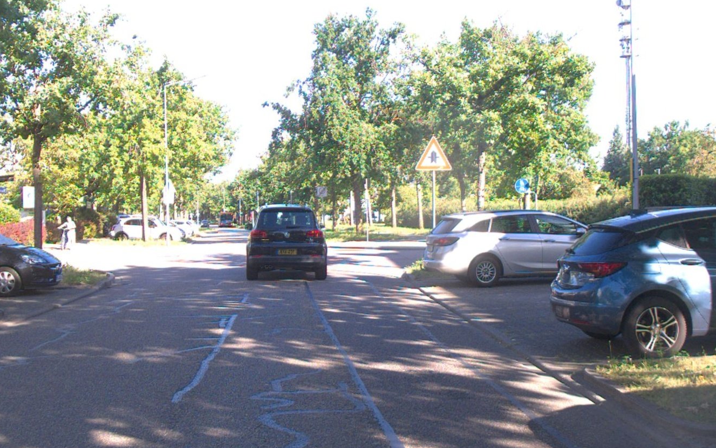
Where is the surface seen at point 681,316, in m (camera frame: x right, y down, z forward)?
(3.23, 0.87, 8.87)

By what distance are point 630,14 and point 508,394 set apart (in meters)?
17.6

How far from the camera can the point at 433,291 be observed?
17.1 m

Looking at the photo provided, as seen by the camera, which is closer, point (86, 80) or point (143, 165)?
point (86, 80)

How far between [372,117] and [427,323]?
37070 mm

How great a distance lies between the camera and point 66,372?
28.6 feet

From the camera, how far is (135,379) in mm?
8221

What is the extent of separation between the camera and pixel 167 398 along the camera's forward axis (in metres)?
7.21

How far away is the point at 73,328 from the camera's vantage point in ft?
40.8

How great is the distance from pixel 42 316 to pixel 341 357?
7184 millimetres

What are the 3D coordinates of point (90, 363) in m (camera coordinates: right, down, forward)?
(-2.88, 1.43, 9.29)

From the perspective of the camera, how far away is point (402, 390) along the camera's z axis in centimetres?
773

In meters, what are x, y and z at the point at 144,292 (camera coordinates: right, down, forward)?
(-4.42, 1.36, 17.87)

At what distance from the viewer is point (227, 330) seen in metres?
11.4

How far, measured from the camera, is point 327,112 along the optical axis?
153 ft

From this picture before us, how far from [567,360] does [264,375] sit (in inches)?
126

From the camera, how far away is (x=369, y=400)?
284 inches

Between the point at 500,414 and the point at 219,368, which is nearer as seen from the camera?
the point at 500,414

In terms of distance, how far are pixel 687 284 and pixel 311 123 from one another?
42165mm

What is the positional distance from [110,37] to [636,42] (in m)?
14.0

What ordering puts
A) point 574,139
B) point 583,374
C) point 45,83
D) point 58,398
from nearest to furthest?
point 58,398, point 583,374, point 45,83, point 574,139

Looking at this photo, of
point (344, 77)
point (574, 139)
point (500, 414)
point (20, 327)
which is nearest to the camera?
point (500, 414)

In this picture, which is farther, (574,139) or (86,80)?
(574,139)
